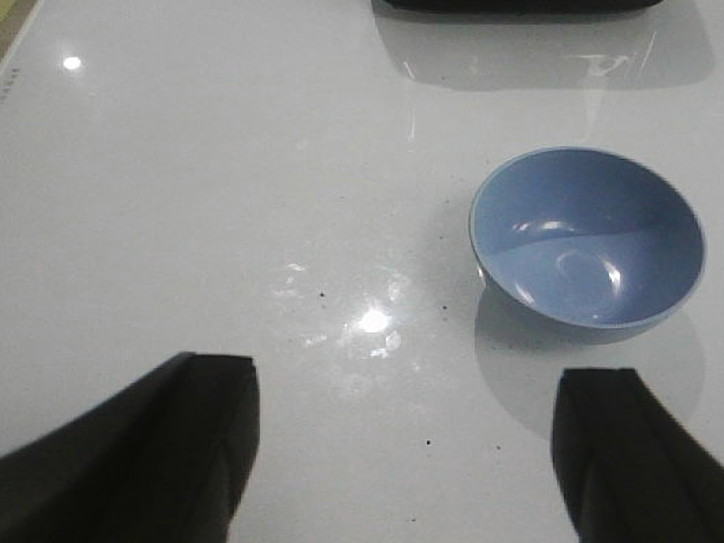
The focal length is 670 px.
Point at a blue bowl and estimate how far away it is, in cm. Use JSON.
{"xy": [582, 234], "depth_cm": 45.1}
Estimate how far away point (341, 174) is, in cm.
49.1
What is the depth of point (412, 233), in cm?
45.8
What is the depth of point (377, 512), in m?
0.346
